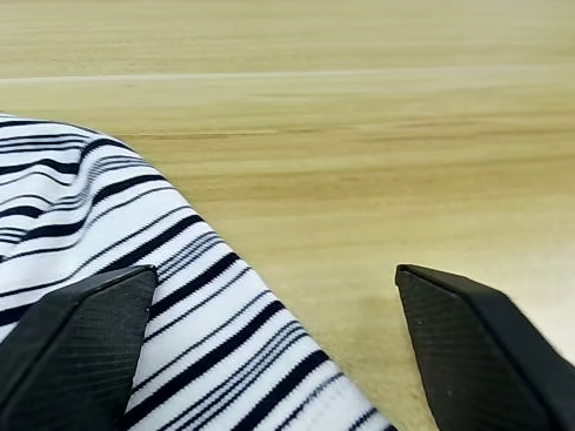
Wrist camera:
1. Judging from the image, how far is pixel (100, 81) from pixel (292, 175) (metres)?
0.103
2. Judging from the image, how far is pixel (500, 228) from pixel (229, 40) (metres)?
0.160
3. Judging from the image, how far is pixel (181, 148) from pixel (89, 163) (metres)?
0.032
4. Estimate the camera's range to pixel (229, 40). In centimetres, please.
19.9
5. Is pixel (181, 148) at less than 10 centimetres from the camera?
nope
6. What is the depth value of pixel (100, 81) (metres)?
0.167
